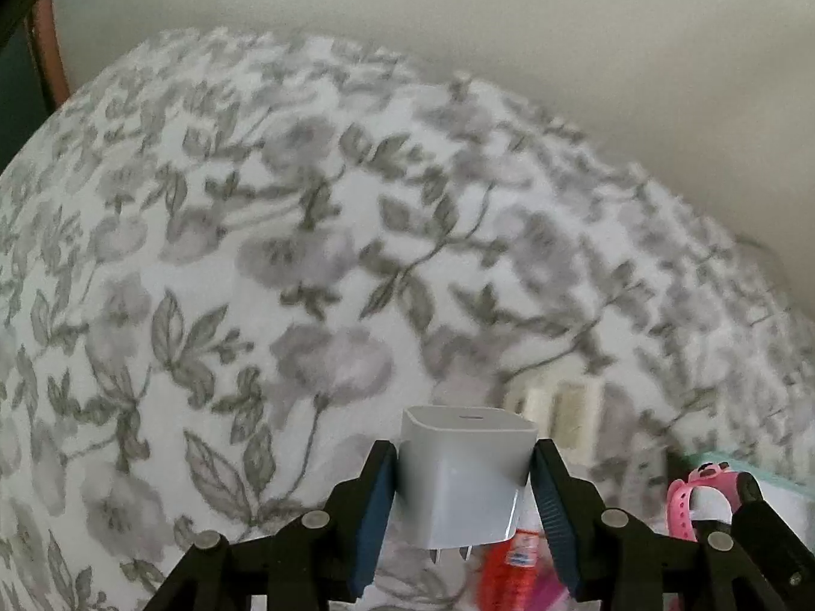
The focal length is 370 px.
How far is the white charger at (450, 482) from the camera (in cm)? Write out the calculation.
Physical span ≈ 4.1 cm
Edge pixels: (396, 477), (525, 489)
Span in the image = √((525 − 396)² + (489 − 477)²) = 130 px
Depth = focal length × physical span ÷ span in the image = 370 × 4.1 ÷ 130 = 11.7 cm
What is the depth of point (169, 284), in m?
0.179
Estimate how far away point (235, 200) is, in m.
0.209
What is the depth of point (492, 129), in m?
0.290
